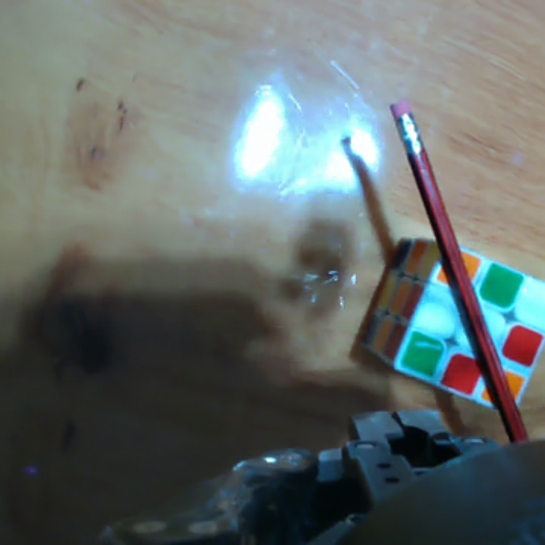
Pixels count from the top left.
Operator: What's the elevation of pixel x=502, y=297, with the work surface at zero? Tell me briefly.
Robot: It's 2.2 inches up.
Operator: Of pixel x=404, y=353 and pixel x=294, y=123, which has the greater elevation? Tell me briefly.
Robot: Pixel x=404, y=353 is higher.
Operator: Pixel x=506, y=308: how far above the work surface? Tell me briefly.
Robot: Its height is 2.2 inches.
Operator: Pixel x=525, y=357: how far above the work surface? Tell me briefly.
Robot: It's 2.2 inches up.
